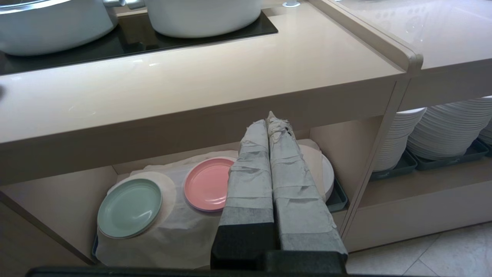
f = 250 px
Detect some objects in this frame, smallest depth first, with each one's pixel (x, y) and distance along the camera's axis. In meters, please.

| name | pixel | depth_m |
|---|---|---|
| silver cooking pot | [32, 27] | 0.571 |
| black induction cooktop | [134, 34] | 0.693 |
| white cloth | [185, 238] | 0.720 |
| green plate | [132, 207] | 0.762 |
| dark gray tray | [338, 201] | 0.781 |
| pink plate | [205, 186] | 0.796 |
| white plate | [328, 172] | 0.809 |
| dark gray tray | [407, 164] | 0.876 |
| dark gray tray | [477, 150] | 0.891 |

